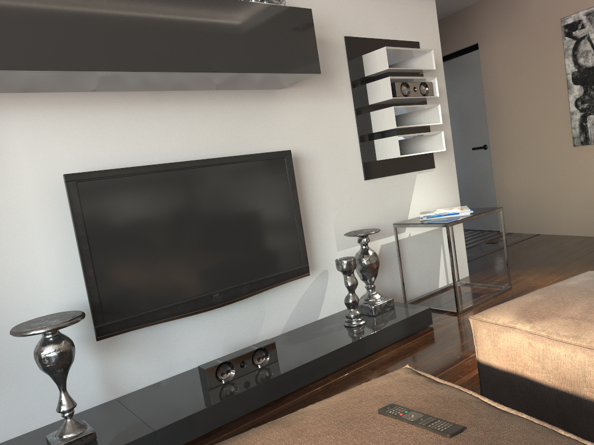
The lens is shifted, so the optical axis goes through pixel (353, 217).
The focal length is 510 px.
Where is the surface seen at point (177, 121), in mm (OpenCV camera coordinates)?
(-851, -463, 2471)

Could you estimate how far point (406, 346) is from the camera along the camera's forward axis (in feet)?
8.82

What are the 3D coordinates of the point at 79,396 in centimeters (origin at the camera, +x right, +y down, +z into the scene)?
(-116, 76, 217)

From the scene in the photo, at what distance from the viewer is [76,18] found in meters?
1.84

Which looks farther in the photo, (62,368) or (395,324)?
(395,324)

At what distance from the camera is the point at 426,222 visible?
319 centimetres

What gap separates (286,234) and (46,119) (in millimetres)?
1203

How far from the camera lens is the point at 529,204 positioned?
17.4ft

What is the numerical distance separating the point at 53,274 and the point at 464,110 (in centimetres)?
481

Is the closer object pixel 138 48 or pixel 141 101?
pixel 138 48

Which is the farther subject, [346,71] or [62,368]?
[346,71]

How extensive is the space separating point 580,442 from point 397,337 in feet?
5.86

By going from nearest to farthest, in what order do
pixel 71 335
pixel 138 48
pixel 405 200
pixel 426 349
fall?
pixel 138 48, pixel 71 335, pixel 426 349, pixel 405 200

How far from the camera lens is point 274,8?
2396mm

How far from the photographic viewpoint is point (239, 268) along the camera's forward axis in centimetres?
253

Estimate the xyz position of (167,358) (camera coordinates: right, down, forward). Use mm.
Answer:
(-882, 669, 2421)

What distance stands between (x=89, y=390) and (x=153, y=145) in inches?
44.1

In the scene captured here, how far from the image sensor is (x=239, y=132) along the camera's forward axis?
2.69 meters

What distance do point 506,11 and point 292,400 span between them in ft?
14.7

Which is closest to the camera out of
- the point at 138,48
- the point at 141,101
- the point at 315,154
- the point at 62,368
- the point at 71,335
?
the point at 62,368

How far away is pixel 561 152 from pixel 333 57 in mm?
2786

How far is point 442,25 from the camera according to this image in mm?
5917

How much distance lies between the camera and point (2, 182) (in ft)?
6.58
